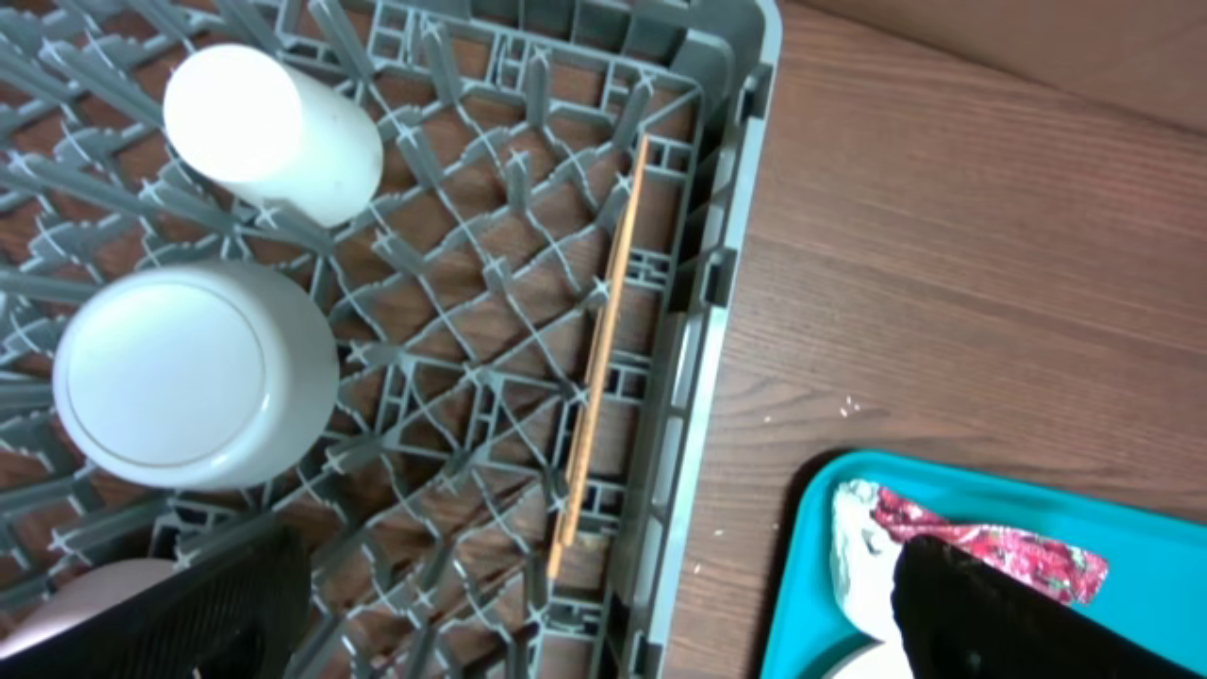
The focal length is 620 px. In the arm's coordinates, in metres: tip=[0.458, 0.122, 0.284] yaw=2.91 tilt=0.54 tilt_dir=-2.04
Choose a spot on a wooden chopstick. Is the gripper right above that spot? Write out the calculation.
Wooden chopstick: pixel (623, 246)
Where the gripper would land: (538, 425)
Offset right in the image: about 0.043 m
Offset up in the image: about 0.102 m
Image right, in the arm's axes = (cos(yaw), sin(yaw)) = (cos(2.91), sin(2.91)) = (-0.973, 0.230)
Image up, in the arm's axes = (-sin(yaw), cos(yaw)) = (-0.230, -0.973)
Move = offset right * image right + offset up * image up = 0.043 * (-0.973, 0.230) + 0.102 * (-0.230, -0.973) = (-0.065, -0.089) m
Goal = tip + move = (0.458, 0.122) + (-0.065, -0.089) = (0.393, 0.033) m
Distance to move = sqrt((-0.065)^2 + (-0.089)^2) = 0.110 m
Lined up (within 0.02 m)? 0.110 >= 0.02, so no
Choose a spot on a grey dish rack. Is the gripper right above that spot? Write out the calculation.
Grey dish rack: pixel (476, 623)
Where the gripper would land: (538, 425)
Offset right in the image: about -0.035 m
Offset up in the image: about -0.118 m
Image right, in the arm's axes = (cos(yaw), sin(yaw)) = (cos(2.91), sin(2.91)) = (-0.973, 0.230)
Image up, in the arm's axes = (-sin(yaw), cos(yaw)) = (-0.230, -0.973)
Move = offset right * image right + offset up * image up = -0.035 * (-0.973, 0.230) + (-0.118) * (-0.230, -0.973) = (0.061, 0.107) m
Goal = tip + move = (0.458, 0.122) + (0.061, 0.107) = (0.519, 0.229) m
Distance to move = sqrt(0.061^2 + 0.107^2) = 0.123 m
Lined up (within 0.02 m)? 0.123 >= 0.02, so no
